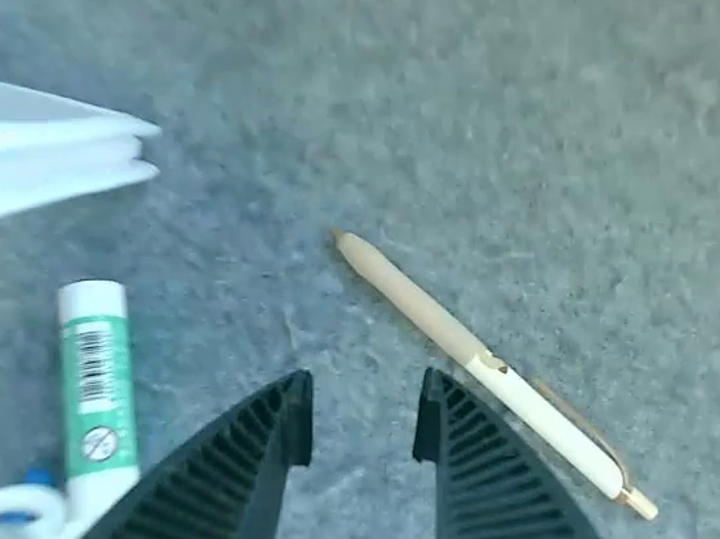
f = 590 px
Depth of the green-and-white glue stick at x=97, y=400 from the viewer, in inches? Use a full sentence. In this image, the depth of the green-and-white glue stick at x=97, y=400 is roughly 7.0 in.
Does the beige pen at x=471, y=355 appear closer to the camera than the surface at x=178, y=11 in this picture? yes
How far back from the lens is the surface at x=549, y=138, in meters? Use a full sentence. The distance between the lens and the surface at x=549, y=138 is 0.246 m.
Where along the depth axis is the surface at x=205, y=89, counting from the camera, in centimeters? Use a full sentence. In this image, the depth of the surface at x=205, y=89 is roughly 23.7 cm.
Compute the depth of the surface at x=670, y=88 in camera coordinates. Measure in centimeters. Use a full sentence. The distance from the camera to the surface at x=670, y=88 is 26.1 cm.
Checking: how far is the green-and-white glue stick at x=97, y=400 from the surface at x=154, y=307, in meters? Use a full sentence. The actual distance between the green-and-white glue stick at x=97, y=400 and the surface at x=154, y=307 is close to 0.039 m.
